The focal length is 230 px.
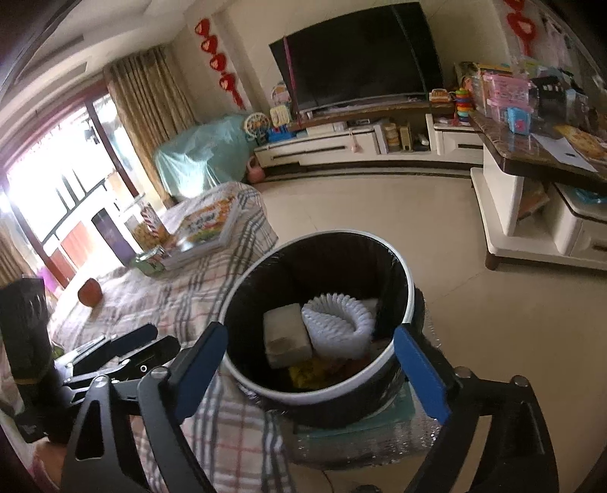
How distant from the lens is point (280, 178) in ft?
6.62

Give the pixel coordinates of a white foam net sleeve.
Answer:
[337,325]

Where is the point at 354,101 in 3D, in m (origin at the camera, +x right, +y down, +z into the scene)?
(0.342, -1.160, 1.389)

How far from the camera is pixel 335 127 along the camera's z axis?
4.963ft

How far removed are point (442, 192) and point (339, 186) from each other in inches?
27.66

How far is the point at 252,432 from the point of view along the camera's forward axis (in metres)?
0.17

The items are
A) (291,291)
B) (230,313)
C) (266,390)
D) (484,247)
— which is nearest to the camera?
(266,390)

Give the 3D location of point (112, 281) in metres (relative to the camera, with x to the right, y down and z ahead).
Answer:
(-0.608, 0.067, 0.543)

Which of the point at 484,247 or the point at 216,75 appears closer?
the point at 484,247

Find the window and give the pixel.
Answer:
(45, 197)

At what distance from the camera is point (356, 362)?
24.8 cm

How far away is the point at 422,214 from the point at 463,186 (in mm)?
388

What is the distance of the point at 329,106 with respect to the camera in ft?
4.95

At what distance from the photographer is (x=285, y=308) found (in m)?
0.29

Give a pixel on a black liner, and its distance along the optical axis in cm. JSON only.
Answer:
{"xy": [393, 282], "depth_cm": 22.8}

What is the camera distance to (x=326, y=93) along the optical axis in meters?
1.43

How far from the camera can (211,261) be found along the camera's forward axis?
1.211 feet

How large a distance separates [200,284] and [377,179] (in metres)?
1.42

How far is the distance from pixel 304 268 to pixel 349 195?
1222 mm
